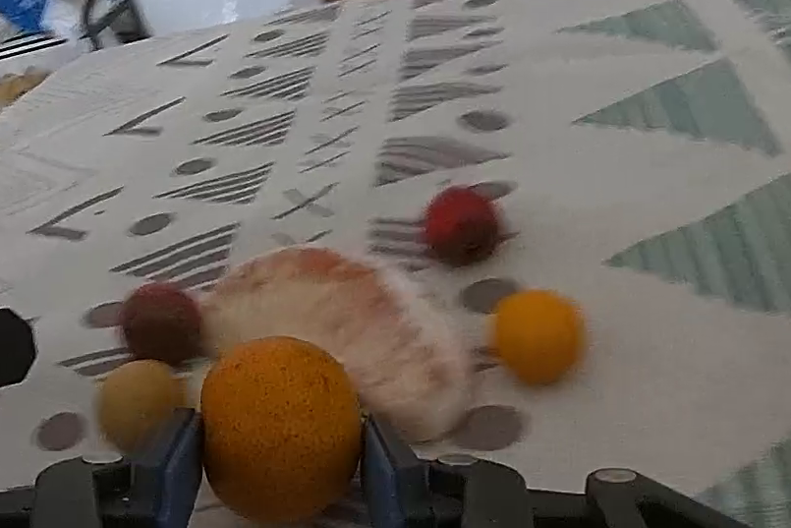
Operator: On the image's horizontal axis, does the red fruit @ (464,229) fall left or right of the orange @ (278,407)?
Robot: right
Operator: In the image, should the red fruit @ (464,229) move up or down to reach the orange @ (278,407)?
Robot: down
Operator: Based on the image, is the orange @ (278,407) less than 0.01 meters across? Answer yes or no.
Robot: no
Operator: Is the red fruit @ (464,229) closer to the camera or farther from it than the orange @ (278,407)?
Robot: farther
